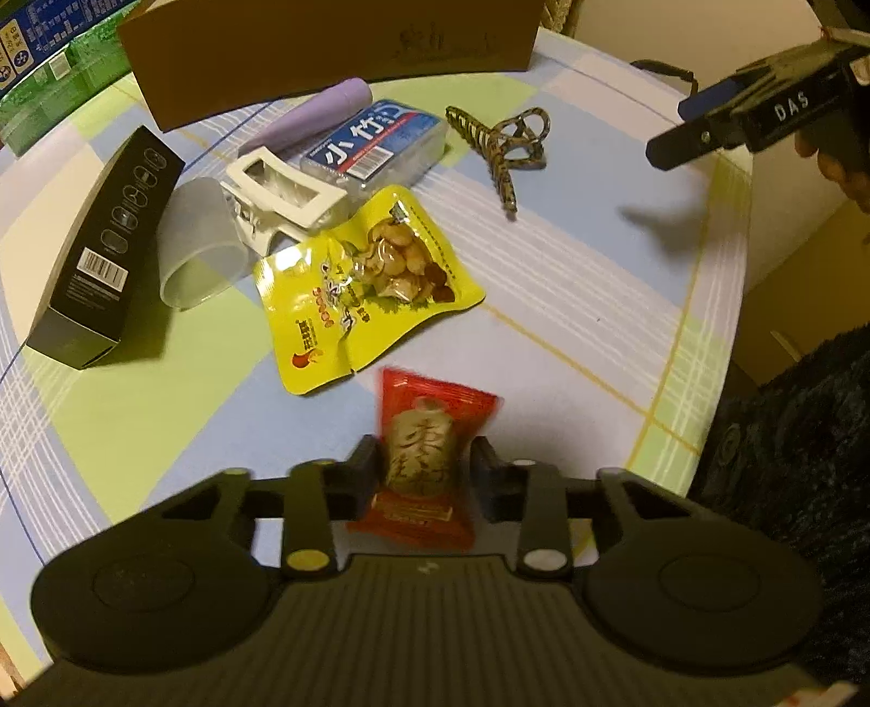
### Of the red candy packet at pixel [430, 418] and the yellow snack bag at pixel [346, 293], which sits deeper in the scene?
Farther: the yellow snack bag

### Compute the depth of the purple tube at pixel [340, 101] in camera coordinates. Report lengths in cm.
Depth: 23.9 cm.

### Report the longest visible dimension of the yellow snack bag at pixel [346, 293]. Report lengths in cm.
Roughly 9.6 cm.

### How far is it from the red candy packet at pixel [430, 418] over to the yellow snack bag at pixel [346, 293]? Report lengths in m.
It comes to 0.078 m.

